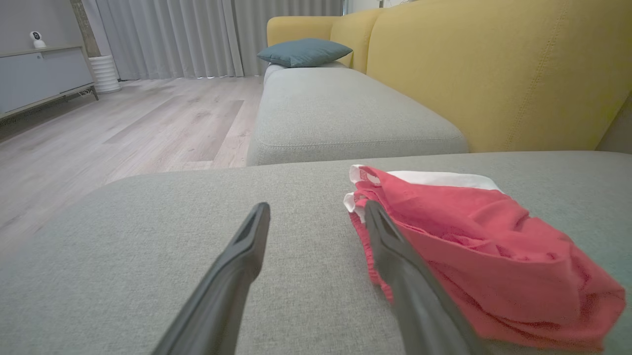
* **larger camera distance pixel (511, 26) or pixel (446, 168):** Pixel (511, 26)
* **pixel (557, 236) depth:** 158 millimeters
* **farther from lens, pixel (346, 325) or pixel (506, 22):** Pixel (506, 22)
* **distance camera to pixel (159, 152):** 1290 millimeters
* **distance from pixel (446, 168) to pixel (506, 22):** 451 millimeters
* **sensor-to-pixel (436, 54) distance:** 775 millimeters
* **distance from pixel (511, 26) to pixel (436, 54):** 280 millimeters
